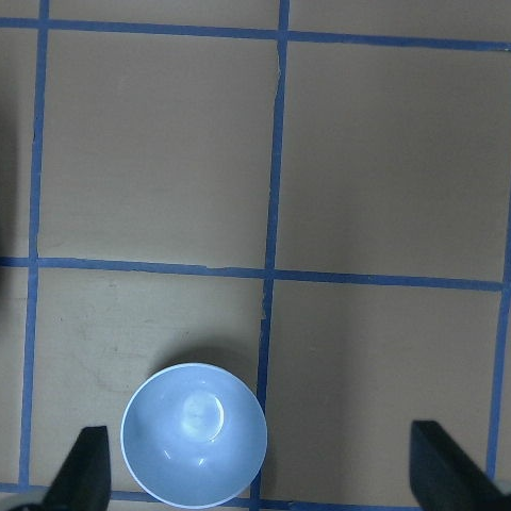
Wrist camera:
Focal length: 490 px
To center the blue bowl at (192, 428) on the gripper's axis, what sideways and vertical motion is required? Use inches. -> Shift 1.6 inches left and 6.2 inches down.
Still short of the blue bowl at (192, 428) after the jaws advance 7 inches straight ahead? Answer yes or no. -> yes
